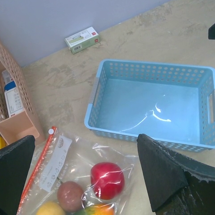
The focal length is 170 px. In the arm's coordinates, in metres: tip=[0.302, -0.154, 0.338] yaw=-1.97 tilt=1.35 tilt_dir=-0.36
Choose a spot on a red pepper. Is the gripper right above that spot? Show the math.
Red pepper: pixel (107, 180)
Spot straight below the gripper: (108, 178)
Gap right in the picture ≈ -0.003 m
Gap up in the picture ≈ -0.003 m
Picture right, in the arm's axes = (cos(yaw), sin(yaw)) = (cos(-1.97), sin(-1.97)) = (-0.389, -0.921)
Picture up, in the arm's axes = (-sin(yaw), cos(yaw)) = (0.921, -0.389)
Move = gap right · picture right + gap up · picture up = -0.003 · (-0.389, -0.921) + (-0.003) · (0.921, -0.389) = (-0.002, 0.004) m
Target = tip + move = (0.302, -0.154) + (-0.002, 0.004) = (0.300, -0.150) m
Distance to move = √((-0.002)² + 0.004²) = 0.004 m
Lined up (within 0.02 m)? 0.004 < 0.02, so yes
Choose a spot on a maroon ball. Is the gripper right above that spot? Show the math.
Maroon ball: pixel (69, 195)
Spot straight below the gripper: (108, 178)
Gap right in the picture ≈ -0.089 m
Gap up in the picture ≈ -0.031 m
Picture right, in the arm's axes = (cos(yaw), sin(yaw)) = (cos(-1.97), sin(-1.97)) = (-0.389, -0.921)
Picture up, in the arm's axes = (-sin(yaw), cos(yaw)) = (0.921, -0.389)
Move = gap right · picture right + gap up · picture up = -0.089 · (-0.389, -0.921) + (-0.031) · (0.921, -0.389) = (0.006, 0.094) m
Target = tip + move = (0.302, -0.154) + (0.006, 0.094) = (0.308, -0.060) m
Distance to move = √(0.006² + 0.094²) = 0.094 m
Lined up (within 0.02 m)? 0.094 ≥ 0.02, so no
